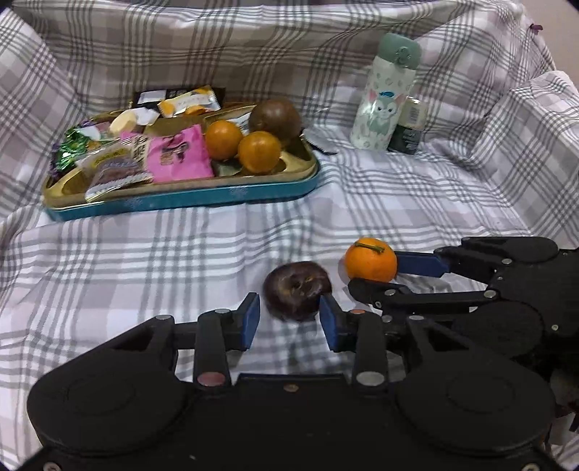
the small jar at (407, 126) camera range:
14.6 inches.
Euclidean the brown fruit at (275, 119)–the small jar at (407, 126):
9.1 inches.
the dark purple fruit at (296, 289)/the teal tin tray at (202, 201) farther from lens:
The teal tin tray.
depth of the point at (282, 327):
6.9 inches.
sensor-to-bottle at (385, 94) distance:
12.6 inches.
